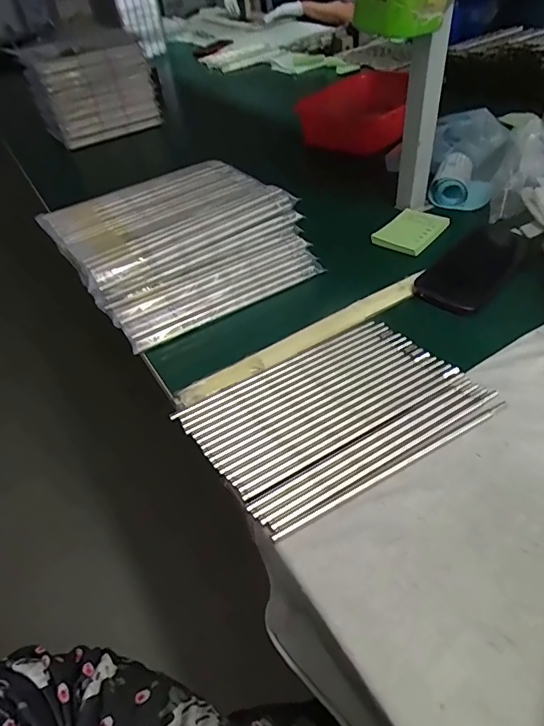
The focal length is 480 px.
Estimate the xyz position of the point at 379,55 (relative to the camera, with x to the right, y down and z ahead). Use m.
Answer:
(0.336, -0.961, 1.490)

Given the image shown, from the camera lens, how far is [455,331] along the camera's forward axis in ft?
1.65

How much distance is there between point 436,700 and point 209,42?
2.35 metres

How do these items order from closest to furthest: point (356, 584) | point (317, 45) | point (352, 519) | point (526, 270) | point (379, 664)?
point (379, 664)
point (356, 584)
point (352, 519)
point (526, 270)
point (317, 45)

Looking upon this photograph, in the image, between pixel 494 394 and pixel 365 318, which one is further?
pixel 365 318

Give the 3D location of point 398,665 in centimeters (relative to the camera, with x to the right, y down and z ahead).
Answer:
(7.7, 18.5, 29.1)

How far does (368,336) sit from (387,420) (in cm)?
11.3

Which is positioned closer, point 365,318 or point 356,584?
point 356,584

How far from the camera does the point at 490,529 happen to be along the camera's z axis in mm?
352

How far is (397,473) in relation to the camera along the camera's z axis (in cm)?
38.7

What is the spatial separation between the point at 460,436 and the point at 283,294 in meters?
0.28

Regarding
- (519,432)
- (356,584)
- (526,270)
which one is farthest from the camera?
(526,270)

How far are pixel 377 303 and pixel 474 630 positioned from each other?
0.35 m

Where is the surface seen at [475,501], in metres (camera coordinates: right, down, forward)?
(0.157, 0.107, 0.367)

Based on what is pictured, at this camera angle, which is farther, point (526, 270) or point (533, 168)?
point (533, 168)

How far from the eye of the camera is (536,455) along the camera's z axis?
1.274 feet

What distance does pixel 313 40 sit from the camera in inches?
62.85

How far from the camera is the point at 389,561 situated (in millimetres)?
340

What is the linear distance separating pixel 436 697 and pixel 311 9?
2.57 m

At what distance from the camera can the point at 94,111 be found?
110.9 centimetres

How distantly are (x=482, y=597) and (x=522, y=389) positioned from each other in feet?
0.65

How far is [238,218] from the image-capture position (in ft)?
1.79

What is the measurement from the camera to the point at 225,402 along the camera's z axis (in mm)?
466
